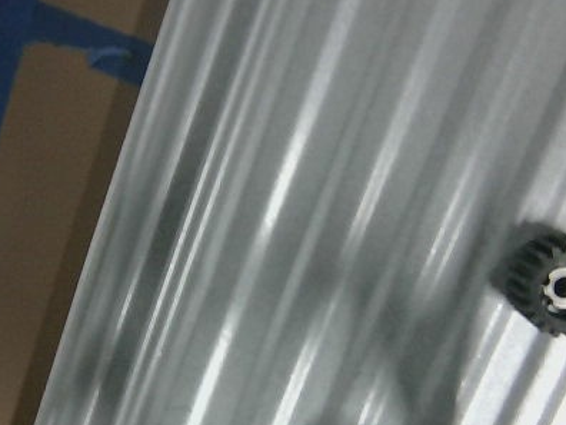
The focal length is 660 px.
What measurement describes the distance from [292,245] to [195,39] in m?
0.051

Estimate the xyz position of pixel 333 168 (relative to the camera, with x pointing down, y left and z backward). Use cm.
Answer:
(-1.0, -1.2, -15.4)

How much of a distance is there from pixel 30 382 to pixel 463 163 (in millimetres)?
118

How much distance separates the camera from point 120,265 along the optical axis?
157 millimetres

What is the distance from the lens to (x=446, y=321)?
15.8 cm

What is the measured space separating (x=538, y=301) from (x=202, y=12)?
0.097 meters

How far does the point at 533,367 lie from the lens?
158 mm

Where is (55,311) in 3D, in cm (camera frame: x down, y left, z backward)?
(2.4, 5.6, -16.0)

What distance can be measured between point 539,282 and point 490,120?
38 mm

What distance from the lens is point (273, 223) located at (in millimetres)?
156

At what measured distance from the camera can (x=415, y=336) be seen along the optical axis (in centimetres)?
15.8

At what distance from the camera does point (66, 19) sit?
0.153 meters

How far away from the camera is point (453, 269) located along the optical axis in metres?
0.156

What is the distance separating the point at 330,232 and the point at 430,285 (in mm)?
27

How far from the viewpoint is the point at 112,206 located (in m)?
0.156

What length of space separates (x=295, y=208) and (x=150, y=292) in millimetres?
40

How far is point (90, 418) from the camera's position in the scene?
16.2 cm

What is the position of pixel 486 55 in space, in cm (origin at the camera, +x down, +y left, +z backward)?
(-3.5, -4.5, -15.1)
